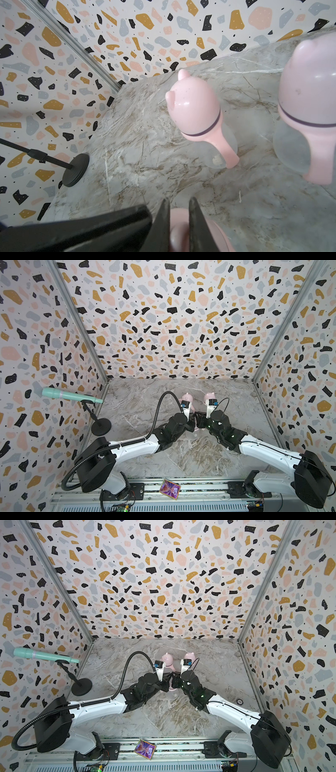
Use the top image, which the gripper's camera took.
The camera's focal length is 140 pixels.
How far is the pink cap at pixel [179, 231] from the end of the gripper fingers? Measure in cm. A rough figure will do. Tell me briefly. The separation between the fingertips and the pink cap at pixel [179, 231] measures 2 cm.
